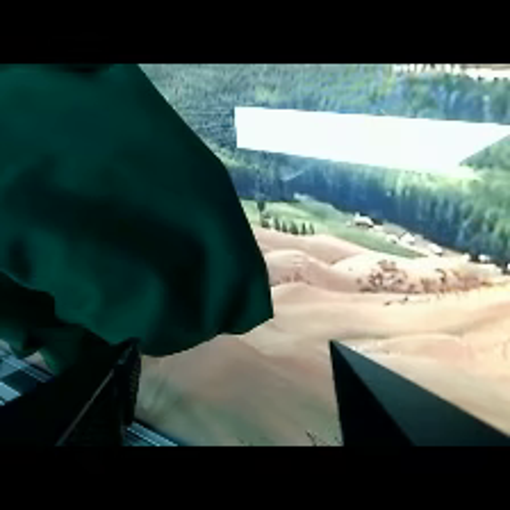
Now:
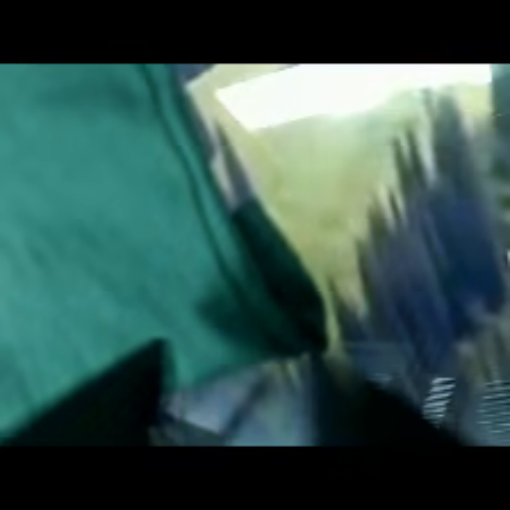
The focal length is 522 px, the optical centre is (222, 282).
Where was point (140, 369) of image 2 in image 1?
on the gripper
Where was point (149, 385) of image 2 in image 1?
on the gripper
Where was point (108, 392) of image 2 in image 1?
on the gripper
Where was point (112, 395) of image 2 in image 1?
on the gripper
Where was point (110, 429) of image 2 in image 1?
on the gripper
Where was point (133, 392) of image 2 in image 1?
on the gripper
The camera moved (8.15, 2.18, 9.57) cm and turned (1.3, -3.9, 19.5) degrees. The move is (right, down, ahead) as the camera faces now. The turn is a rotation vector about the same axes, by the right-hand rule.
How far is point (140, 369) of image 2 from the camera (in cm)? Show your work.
Same point in image 1: it moves with the camera, so can't triangulate
Depth: about 13.7 cm
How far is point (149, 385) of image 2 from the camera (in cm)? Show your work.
Same point in image 1: it moves with the camera, so can't triangulate
Depth: about 13.4 cm
